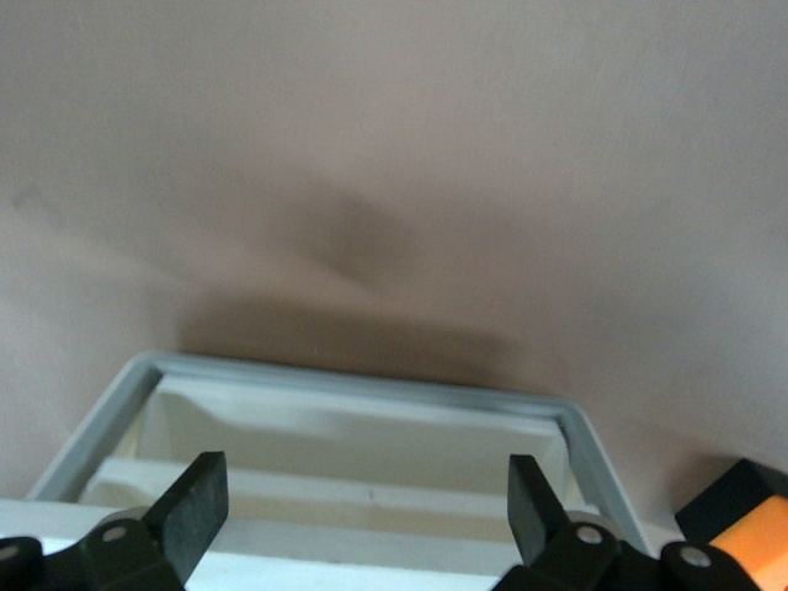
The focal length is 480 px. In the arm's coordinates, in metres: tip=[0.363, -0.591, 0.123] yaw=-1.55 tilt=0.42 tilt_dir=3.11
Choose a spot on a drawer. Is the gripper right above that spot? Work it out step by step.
Drawer: pixel (356, 400)
Spot straight below the gripper: (384, 298)
Offset right in the image ≈ -0.018 m
Offset up in the image ≈ -0.059 m
Image right, in the arm's axes = (cos(yaw), sin(yaw)) = (cos(-1.55), sin(-1.55)) = (0.021, -1.000)
Image up, in the arm's axes = (-sin(yaw), cos(yaw)) = (1.000, 0.021)
Move = offset right * image right + offset up * image up = -0.018 * (0.021, -1.000) + (-0.059) * (1.000, 0.021) = (-0.059, 0.017) m
Goal = tip + move = (0.363, -0.591) + (-0.059, 0.017) = (0.304, -0.574) m
Distance to move = sqrt((-0.059)^2 + 0.017^2) = 0.061 m
Lined up (within 0.02 m)? 0.061 >= 0.02, so no
